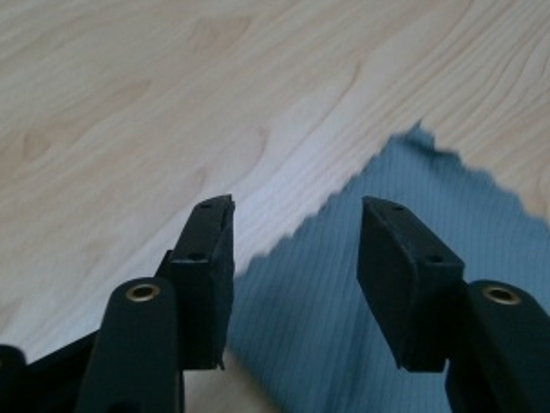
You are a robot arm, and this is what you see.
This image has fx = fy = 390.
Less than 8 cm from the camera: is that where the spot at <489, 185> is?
No.

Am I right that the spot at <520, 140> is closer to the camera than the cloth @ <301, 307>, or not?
No.

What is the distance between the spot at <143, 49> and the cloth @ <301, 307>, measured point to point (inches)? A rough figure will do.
I get 6 in.

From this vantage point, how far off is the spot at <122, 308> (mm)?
65 mm from the camera.

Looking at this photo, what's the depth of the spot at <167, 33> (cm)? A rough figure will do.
Its depth is about 20 cm.

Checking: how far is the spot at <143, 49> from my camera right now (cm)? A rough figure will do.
About 19 cm from the camera.

